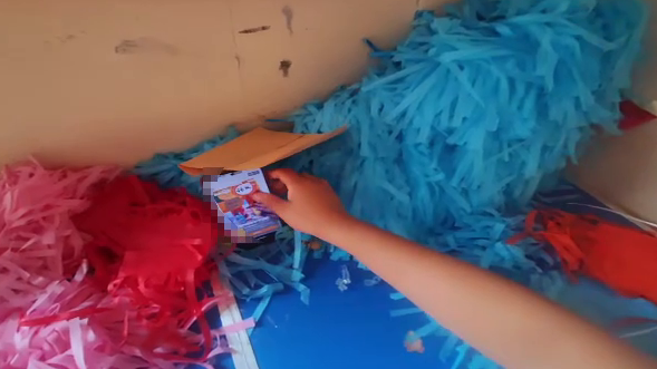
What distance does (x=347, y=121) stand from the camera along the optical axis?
0.485 m

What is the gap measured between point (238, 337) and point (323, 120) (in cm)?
37.7

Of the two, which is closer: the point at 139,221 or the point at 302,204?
the point at 302,204

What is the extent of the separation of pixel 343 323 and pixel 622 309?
1.057 ft

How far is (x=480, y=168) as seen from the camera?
46.6 cm

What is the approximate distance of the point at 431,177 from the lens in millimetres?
455

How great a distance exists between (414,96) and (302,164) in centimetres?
19.2

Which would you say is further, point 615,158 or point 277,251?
point 615,158

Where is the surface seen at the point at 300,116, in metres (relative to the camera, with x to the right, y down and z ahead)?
(-0.045, -0.143, 0.539)

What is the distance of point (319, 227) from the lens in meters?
0.404

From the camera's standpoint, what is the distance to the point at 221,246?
467mm

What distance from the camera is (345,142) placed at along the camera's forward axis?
0.486m

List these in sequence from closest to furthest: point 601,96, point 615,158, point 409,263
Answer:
1. point 409,263
2. point 601,96
3. point 615,158

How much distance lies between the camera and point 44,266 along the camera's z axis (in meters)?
0.424

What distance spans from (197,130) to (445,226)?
1.367 feet

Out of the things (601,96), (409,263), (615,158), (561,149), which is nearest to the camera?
(409,263)

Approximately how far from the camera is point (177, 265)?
1.384ft

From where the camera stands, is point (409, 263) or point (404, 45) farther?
point (404, 45)

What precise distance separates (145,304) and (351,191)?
0.302 m

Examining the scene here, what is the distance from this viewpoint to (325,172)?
49.4cm

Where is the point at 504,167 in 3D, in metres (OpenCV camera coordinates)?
(0.227, -0.031, 0.477)

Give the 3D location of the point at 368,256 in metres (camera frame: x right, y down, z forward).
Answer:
(0.041, 0.101, 0.394)

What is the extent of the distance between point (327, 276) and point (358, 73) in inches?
16.21
